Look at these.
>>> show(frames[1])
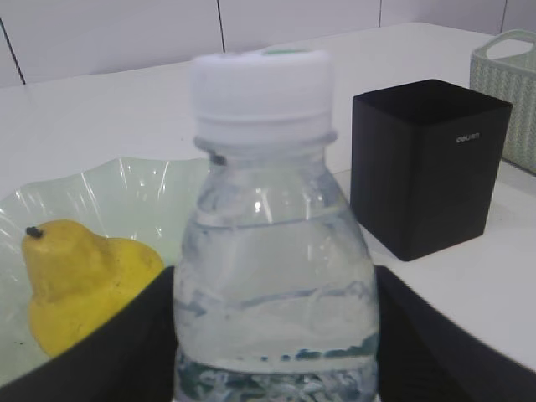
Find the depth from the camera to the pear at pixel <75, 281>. 201 millimetres, roughly.
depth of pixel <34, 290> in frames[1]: It's about 207 millimetres away.
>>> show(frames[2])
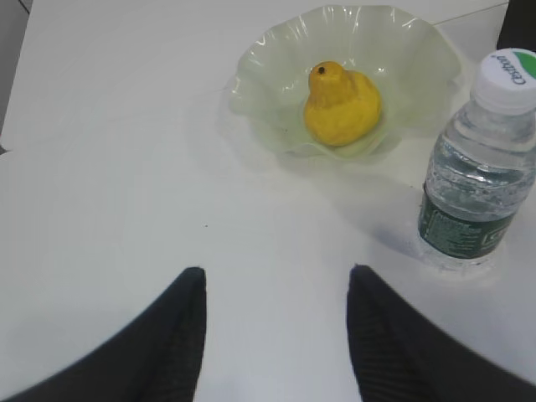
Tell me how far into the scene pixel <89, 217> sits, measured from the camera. It's about 430 millimetres away.
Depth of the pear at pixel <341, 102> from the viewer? About 372 millimetres.
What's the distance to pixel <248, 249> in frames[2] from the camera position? Close to 373 millimetres.
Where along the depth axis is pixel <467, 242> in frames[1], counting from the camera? The camera is 306 millimetres from pixel <467, 242> in frames[1].
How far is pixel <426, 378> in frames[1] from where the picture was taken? 81 millimetres.
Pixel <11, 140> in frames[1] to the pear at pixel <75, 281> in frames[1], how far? Best guess: 445 millimetres.
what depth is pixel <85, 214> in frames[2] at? Roughly 434 millimetres from the viewpoint.
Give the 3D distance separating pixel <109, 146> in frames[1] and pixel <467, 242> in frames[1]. The distance is about 410 millimetres.
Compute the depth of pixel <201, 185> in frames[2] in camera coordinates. That's 426 millimetres.
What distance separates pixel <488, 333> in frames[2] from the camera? 297 millimetres or so.
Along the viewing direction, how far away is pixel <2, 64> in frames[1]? Depth: 784 millimetres.
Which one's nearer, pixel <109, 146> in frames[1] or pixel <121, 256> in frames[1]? Pixel <121, 256> in frames[1] is nearer the lens.
